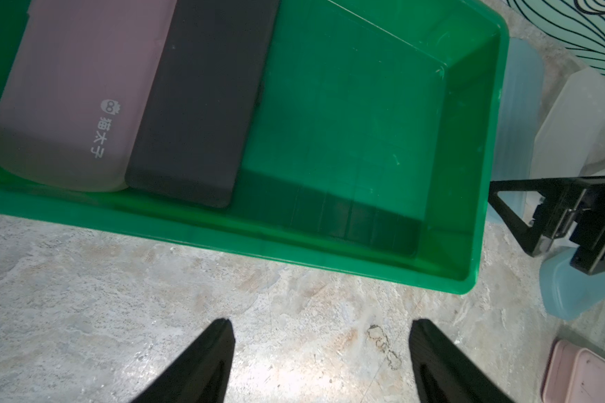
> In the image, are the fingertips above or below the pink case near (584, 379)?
above
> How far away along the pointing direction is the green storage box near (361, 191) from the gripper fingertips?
149 millimetres
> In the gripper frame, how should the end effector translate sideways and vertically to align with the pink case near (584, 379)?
right: 340 millimetres, then down: 247 millimetres
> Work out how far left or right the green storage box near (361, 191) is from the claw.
right: 39 millimetres
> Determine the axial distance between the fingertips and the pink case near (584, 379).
106 millimetres
